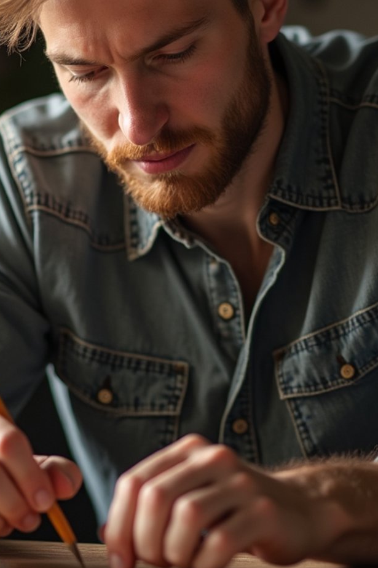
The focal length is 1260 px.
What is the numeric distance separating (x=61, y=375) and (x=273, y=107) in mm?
426

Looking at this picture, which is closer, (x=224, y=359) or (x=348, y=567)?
(x=348, y=567)

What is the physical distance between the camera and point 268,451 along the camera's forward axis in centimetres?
153

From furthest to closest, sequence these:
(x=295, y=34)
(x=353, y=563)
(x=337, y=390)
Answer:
(x=295, y=34), (x=337, y=390), (x=353, y=563)

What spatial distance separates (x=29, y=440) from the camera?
170 cm

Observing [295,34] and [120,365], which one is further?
[295,34]

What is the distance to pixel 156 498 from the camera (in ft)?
2.88

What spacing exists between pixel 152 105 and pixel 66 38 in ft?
0.37

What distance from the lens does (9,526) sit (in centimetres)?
103

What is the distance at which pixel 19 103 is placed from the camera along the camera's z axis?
3.11 metres

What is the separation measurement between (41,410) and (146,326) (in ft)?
0.80

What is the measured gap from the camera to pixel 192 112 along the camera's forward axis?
1.34 m

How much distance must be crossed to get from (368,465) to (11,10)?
61 cm

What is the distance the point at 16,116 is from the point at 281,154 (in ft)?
1.20

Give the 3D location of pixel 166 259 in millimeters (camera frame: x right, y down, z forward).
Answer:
(-28, -31, 1562)

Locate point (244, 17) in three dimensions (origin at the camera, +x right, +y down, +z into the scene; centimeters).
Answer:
(6, -31, 143)

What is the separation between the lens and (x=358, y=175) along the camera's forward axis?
1503mm

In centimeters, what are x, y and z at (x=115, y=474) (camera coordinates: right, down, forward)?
(-9, 24, 158)

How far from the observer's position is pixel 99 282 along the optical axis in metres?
1.57

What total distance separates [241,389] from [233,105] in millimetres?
342

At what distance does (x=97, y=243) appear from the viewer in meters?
1.58

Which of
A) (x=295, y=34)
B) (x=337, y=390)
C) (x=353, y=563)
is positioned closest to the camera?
(x=353, y=563)
